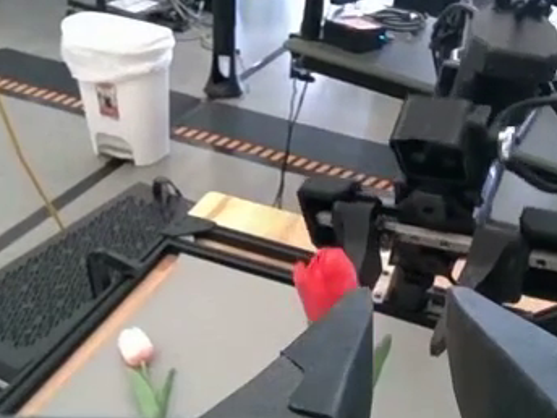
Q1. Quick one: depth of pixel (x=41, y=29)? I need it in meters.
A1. 3.97 meters.

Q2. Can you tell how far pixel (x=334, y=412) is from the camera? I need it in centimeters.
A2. 6 centimeters.

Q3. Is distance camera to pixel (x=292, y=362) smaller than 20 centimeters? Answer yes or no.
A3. Yes.

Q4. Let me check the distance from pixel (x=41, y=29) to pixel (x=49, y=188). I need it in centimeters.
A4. 204 centimeters.

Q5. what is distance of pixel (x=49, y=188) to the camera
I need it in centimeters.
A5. 242 centimeters.

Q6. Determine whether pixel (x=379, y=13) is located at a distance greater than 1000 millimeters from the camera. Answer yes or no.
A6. Yes.

